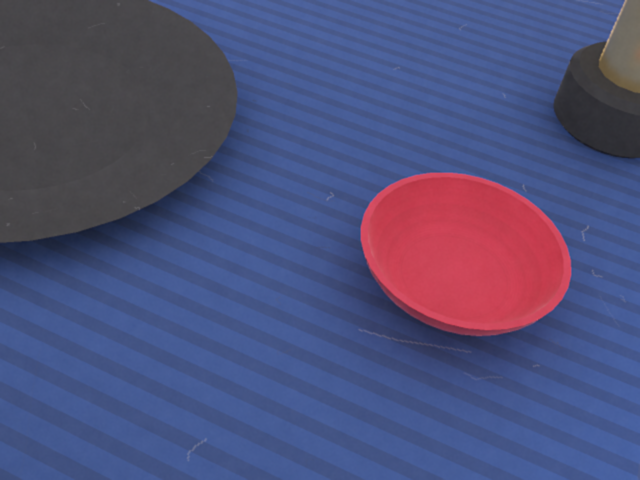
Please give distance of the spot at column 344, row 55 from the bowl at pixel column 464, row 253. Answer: around 16.7 centimeters
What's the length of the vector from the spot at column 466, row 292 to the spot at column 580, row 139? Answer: around 13.9 centimeters
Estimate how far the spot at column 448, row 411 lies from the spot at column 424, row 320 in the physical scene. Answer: around 3.6 centimeters
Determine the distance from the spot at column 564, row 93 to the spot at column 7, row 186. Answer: around 29.2 centimeters
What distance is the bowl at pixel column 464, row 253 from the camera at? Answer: around 33.9 centimeters
